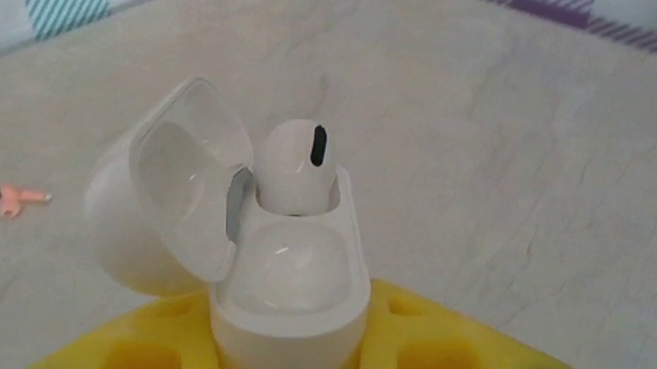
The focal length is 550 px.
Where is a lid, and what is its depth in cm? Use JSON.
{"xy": [163, 198], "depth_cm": 7.1}
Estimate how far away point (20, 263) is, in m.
0.317
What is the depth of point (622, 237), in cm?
32.8
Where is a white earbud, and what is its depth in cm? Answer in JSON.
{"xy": [295, 160], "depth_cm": 9.7}
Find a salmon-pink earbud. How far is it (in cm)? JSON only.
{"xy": [10, 195], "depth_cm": 34.7}
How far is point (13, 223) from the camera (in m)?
0.342
